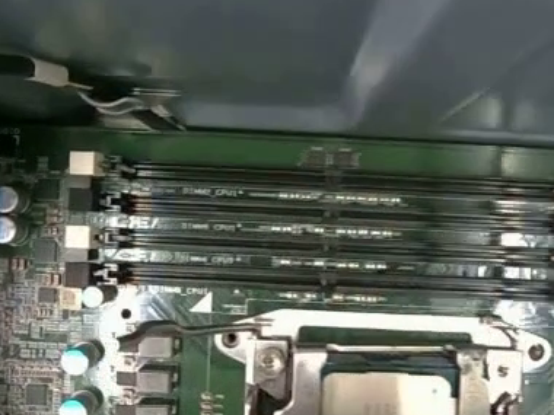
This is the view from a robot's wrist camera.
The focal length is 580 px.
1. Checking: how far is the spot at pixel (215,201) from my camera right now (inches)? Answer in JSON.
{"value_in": 7.0}
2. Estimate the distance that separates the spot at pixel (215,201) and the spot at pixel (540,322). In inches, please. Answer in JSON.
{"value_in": 4.2}
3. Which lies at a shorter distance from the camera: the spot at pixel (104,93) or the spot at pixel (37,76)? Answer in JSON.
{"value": "spot at pixel (37,76)"}
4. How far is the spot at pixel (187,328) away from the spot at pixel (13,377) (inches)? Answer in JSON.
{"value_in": 2.2}
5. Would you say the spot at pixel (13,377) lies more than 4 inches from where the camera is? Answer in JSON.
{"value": true}
